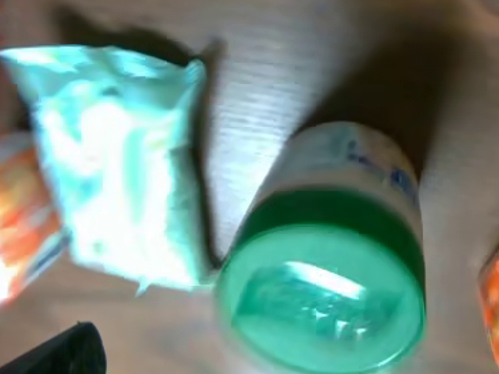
Question: Suppose the image is mirrored across its horizontal midline. Is the pale green packet at (110, 96) then left or right of centre?
Answer: left

Question: Approaching the pale green packet at (110, 96) to sweep it over to the green lid at (320, 291): come at it from the left or right, in camera terms?
Answer: left

